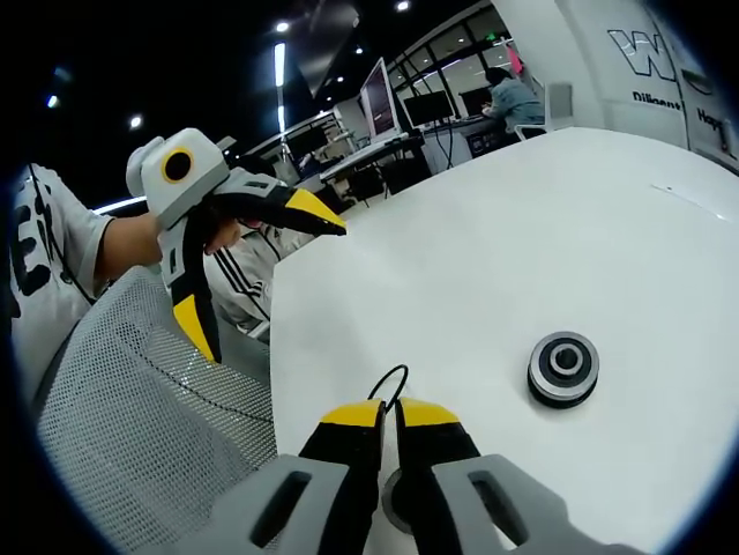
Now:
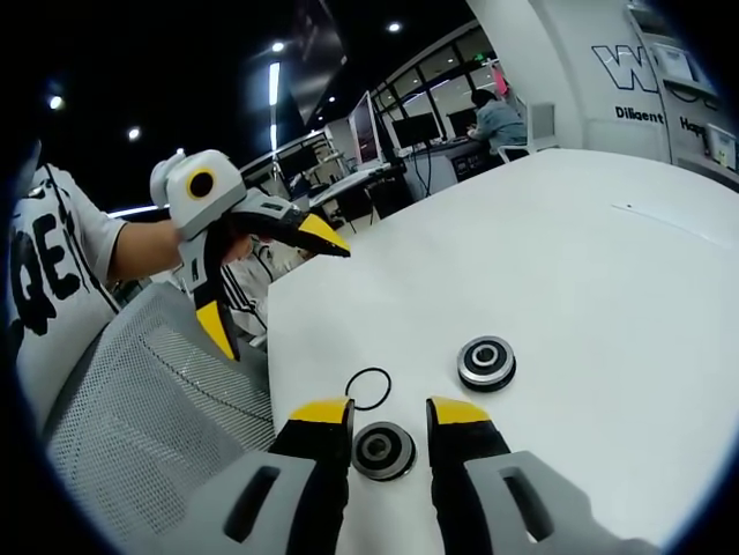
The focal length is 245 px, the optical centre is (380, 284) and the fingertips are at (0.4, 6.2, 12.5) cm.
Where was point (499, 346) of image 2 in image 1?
[582, 347]
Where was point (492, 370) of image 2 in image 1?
[574, 381]
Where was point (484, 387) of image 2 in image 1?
[558, 403]
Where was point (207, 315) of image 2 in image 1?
[184, 311]
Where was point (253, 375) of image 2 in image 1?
[251, 371]
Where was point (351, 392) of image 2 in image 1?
[379, 392]
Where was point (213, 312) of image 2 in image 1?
[190, 308]
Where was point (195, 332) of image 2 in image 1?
[176, 328]
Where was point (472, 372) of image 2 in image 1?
[549, 382]
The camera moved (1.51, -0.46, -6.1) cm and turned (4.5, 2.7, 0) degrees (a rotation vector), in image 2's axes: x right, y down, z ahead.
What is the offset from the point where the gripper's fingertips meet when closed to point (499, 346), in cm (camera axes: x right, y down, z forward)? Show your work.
Same point in image 1: (582, 347)
Lens distortion: too large to triangulate
Depth by eye ≈ 15.8 cm
Right of the camera ≈ 8.5 cm
Down from the camera ≈ 4.5 cm
From the fingertips = (right, down, depth) − fingertips = (8.5, 4.5, 15.8) − (0.4, 6.2, 12.5) = (8.1, -1.7, 3.3) cm
If I closed now, would that point be between the fingertips? no
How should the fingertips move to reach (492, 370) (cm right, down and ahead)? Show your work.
Same point in image 1: (574, 381)
Lens distortion: too large to triangulate
Depth by eye ≈ 14.6 cm
Right of the camera ≈ 7.5 cm
Down from the camera ≈ 5.8 cm
From the fingertips = (right, down, depth) − fingertips = (7.5, 5.8, 14.6) − (0.4, 6.2, 12.5) = (7.1, -0.4, 2.1) cm
If I closed now, would that point be between the fingertips? no
